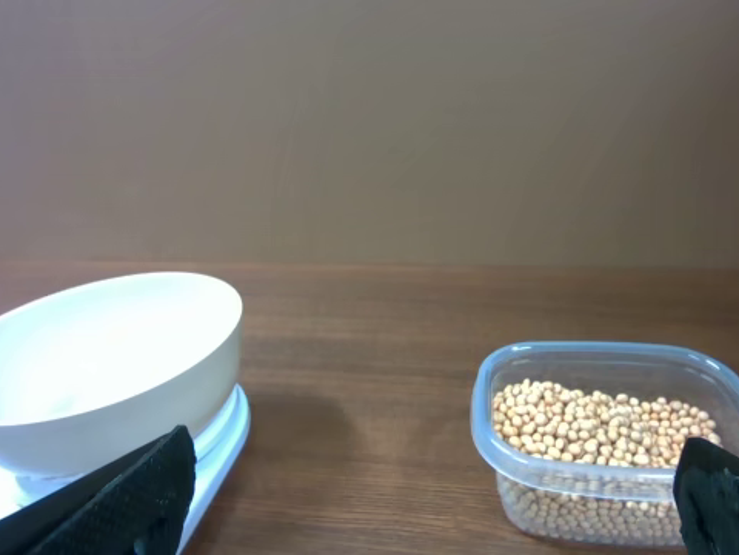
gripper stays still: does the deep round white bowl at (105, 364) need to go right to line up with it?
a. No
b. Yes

b. Yes

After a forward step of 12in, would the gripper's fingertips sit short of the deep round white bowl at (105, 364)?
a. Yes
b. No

b. No

